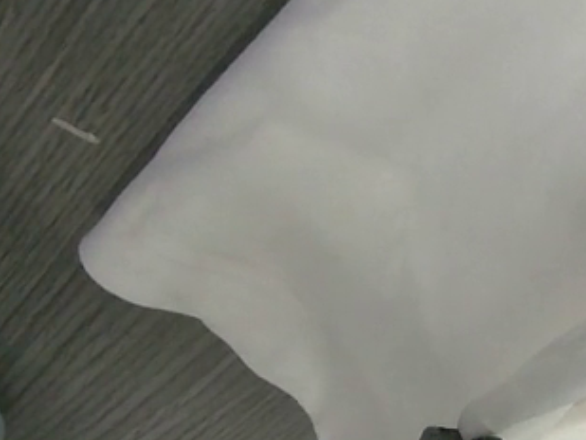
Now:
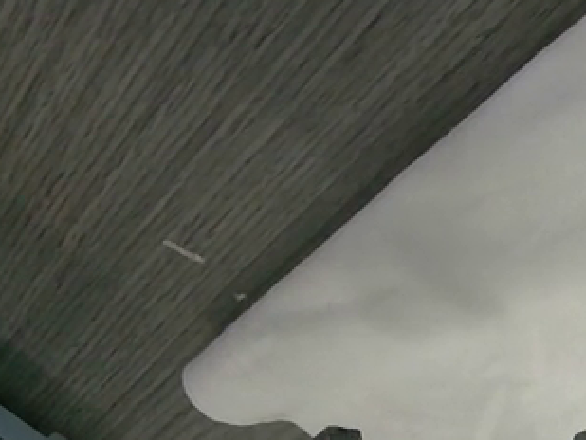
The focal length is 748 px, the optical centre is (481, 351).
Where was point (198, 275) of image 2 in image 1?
[93, 159]
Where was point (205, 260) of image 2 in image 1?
[100, 140]
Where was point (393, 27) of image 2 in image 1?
out of view
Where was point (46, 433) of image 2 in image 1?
out of view
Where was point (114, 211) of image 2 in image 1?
out of view
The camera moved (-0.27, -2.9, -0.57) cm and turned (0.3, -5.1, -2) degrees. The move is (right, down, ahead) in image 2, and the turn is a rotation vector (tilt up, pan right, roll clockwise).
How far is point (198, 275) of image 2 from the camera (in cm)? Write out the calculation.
Same point in image 1: (93, 159)
Lens distortion: small
Without the rotation = (93, 159) rotated by (-0.3, 5.1, 2) degrees = (181, 159)
Disparity in y = 159 - 275 = -116 px
Pixels from centre = 159 - 351 = -192 px
Depth = (focal length * move down - pixels from centre * move ahead) / disparity = (748 * (-2.9) - (-192) * (-0.57)) / (-116) = (-2169.2 - 109.44) / (-116) = -2278.64 / (-116) = 19.6 cm
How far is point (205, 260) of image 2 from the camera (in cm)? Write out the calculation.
Same point in image 1: (100, 140)
Lens distortion: small
Without the rotation = (100, 140) rotated by (-0.3, 5.1, 2) degrees = (188, 141)
Disparity in y = 141 - 260 = -119 px
Pixels from centre = 141 - 351 = -210 px
Depth = (focal length * move down - pixels from centre * move ahead) / disparity = (748 * (-2.9) - (-210) * (-0.57)) / (-119) = (-2169.2 - 119.7) / (-119) = -2288.9 / (-119) = 19.2 cm
